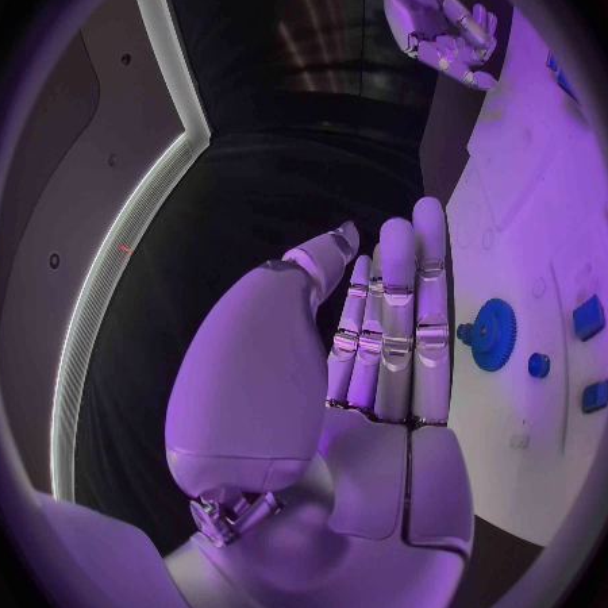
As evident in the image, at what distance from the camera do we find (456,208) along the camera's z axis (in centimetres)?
23.4

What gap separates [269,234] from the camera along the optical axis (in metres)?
0.772

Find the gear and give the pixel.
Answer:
(493,334)

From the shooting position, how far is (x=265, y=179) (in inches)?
35.06

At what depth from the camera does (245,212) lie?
835mm

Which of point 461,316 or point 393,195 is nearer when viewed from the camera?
point 461,316

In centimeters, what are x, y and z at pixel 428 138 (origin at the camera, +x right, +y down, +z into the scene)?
(35.9, -38.3, 37.1)

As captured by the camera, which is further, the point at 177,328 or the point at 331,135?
the point at 331,135

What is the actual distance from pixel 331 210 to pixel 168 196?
1.183m

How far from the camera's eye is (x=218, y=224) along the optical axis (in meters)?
0.844

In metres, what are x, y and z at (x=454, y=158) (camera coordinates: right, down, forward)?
(0.288, -0.223, 0.236)

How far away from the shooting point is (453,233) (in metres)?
0.243

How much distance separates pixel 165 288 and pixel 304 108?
1.132m

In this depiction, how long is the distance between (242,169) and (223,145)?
16.73 inches

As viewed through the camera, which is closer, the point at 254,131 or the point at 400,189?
the point at 400,189

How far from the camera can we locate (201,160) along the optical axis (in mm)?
1107

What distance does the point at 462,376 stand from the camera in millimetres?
170

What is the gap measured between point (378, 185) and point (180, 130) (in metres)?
1.463
